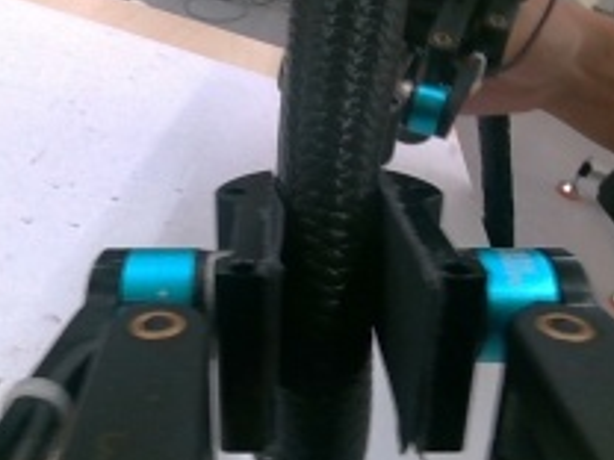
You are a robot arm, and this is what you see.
How far is the woven black wallet near column 329, row 163 from me, looking through this camera in inches? Just the number.
3.8
Judging from the image, how far is the spot at column 565, row 154 from the woven black wallet near column 329, row 163 in inches? Just the number.
98.3
Camera-to-spot at column 323, row 340 range in inches? Just the number.
3.9
Please determine how far apart the spot at column 556, row 387 and the spot at column 323, row 340 are. Answer in inches. Just the number.
1.6
depth of the spot at column 556, row 387
Answer in inches. Just the number.
2.6
